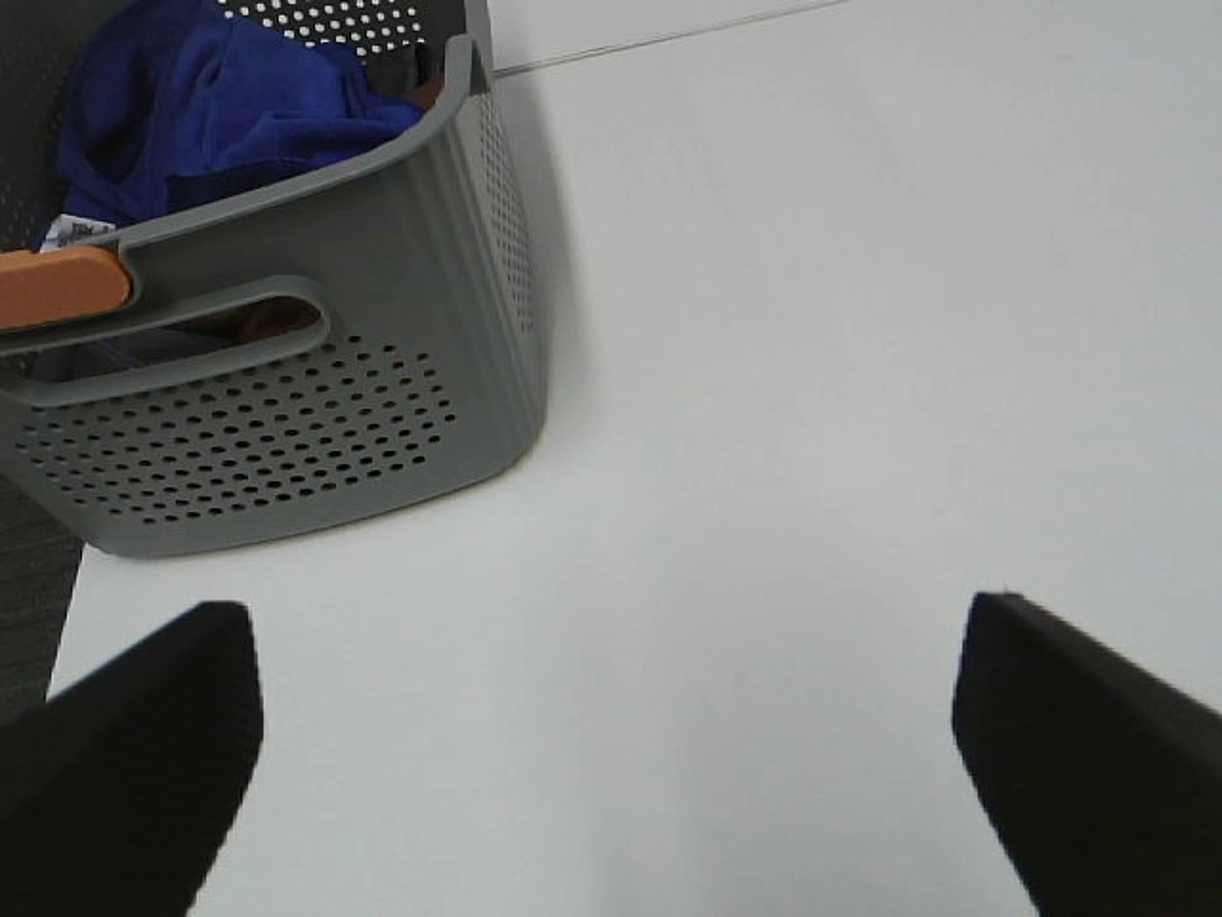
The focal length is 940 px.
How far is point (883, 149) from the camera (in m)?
0.570
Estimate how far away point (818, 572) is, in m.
0.400
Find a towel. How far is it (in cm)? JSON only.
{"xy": [203, 106], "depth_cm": 53.4}
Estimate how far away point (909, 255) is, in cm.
51.1
